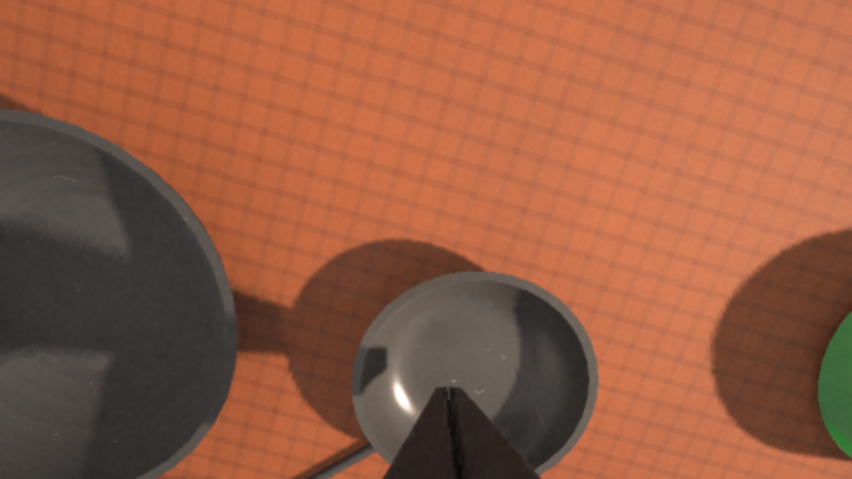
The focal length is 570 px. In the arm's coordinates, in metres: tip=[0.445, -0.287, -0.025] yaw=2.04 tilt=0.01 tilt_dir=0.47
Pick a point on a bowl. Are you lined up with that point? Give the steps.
Bowl: at (482, 355)
Spot straight below the gripper: (444, 364)
Error right in the picture ≈ 0.013 m
Error up in the picture ≈ 0.004 m
Picture right, in the arm's axes = (cos(yaw), sin(yaw)) = (cos(2.04), sin(2.04)) = (-0.452, 0.892)
Picture up, in the arm's axes = (-sin(yaw), cos(yaw)) = (-0.892, -0.452)
Move = error right * picture right + error up * picture up = 0.013 * (-0.452, 0.892) + 0.004 * (-0.892, -0.452) = (-0.009, 0.010) m
New position = tip + move = (0.445, -0.287) + (-0.009, 0.010) = (0.436, -0.277) m
Length of the move = sqrt((-0.009)^2 + 0.010^2) = 0.013 m
Lined up (within 0.02 m)? 0.013 < 0.02, so yes
